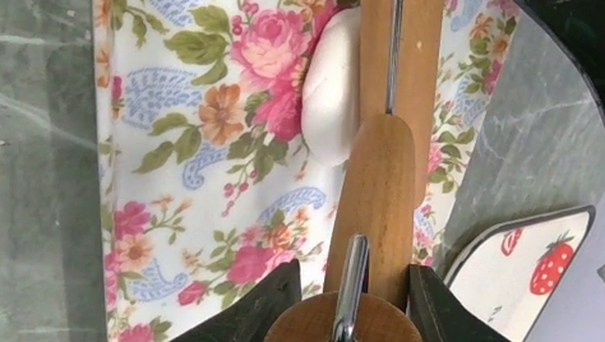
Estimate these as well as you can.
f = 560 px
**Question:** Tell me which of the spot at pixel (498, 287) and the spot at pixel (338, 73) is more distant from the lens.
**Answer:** spot at pixel (498, 287)

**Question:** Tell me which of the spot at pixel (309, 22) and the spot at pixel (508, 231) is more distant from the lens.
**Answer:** spot at pixel (508, 231)

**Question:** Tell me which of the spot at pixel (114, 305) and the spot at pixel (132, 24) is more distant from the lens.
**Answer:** spot at pixel (114, 305)

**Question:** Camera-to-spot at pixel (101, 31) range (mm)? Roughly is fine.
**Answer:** 165

